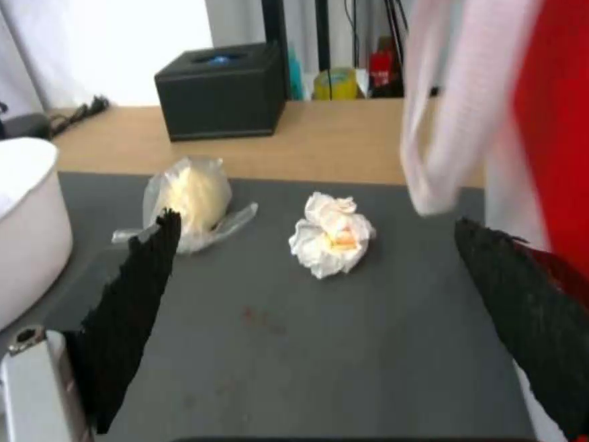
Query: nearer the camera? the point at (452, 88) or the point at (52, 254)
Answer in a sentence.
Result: I'd say the point at (452, 88).
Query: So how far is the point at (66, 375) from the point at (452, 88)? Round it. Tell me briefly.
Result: Close to 5 in.
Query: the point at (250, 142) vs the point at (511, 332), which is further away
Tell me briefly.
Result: Probably the point at (250, 142).
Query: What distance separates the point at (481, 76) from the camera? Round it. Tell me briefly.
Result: Estimated at 4 in.
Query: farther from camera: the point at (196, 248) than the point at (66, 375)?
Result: Yes
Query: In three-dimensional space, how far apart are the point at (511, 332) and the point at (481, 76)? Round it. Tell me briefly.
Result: Approximately 2 in.
